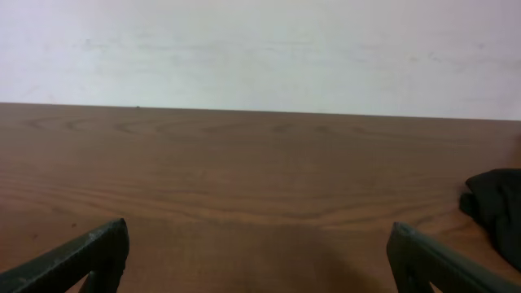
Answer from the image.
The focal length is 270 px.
the dark garment at (496, 204) horizontal side vs hand ... right
end effector to the dark garment at (496, 204) axial ... 18 centimetres
